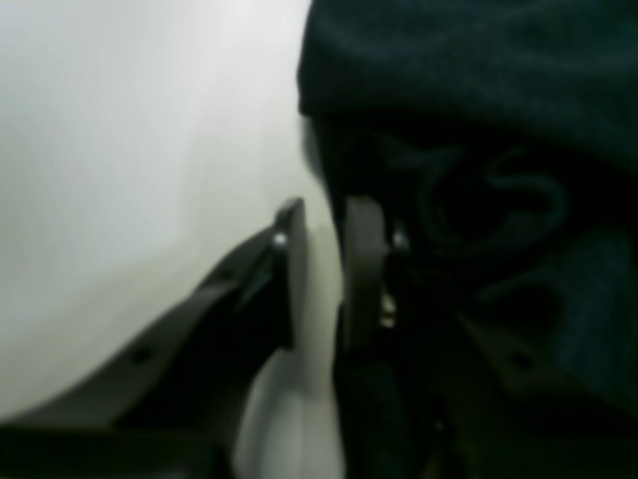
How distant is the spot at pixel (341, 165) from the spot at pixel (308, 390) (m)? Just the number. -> 0.075
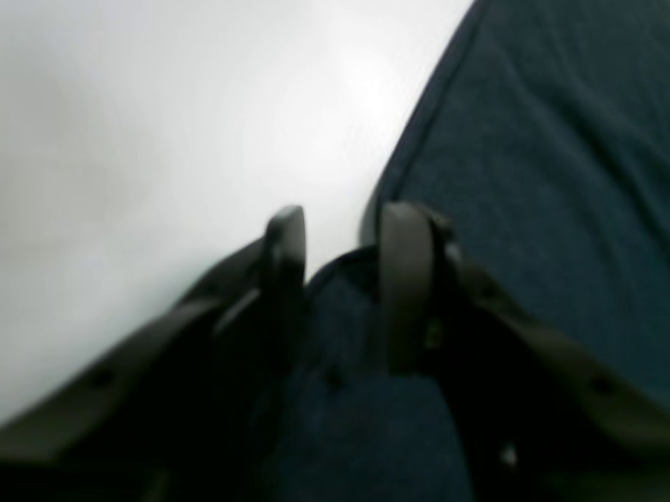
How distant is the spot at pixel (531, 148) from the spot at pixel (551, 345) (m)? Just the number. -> 0.159
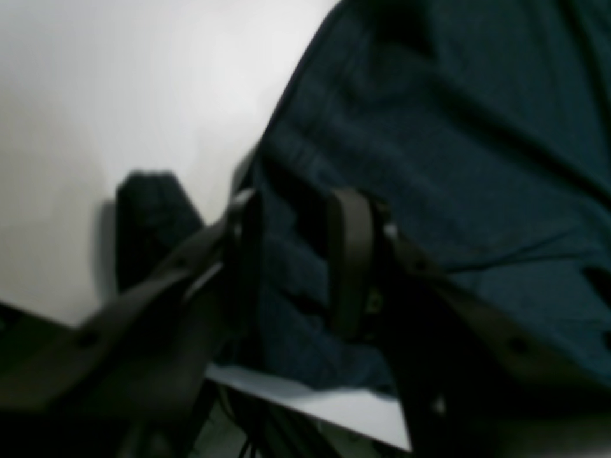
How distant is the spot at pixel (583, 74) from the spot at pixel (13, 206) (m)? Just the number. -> 0.367
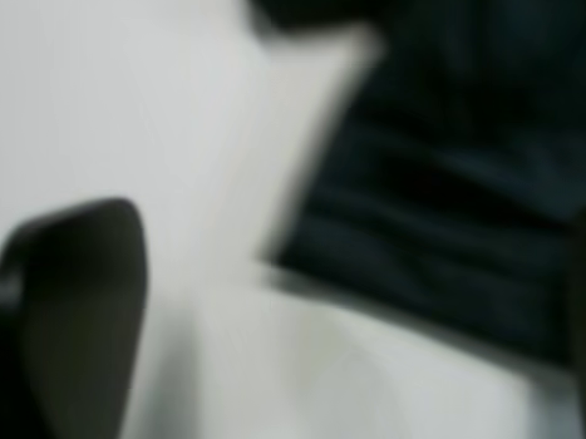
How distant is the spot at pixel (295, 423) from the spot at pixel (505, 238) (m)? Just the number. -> 0.064
